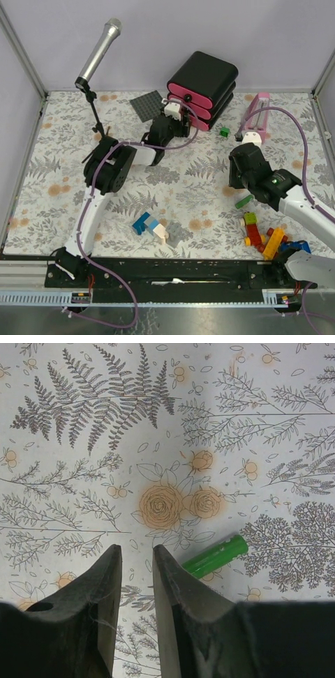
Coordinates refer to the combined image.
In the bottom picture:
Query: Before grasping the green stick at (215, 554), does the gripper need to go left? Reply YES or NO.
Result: NO
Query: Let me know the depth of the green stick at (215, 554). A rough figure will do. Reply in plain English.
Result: That's 10 inches.
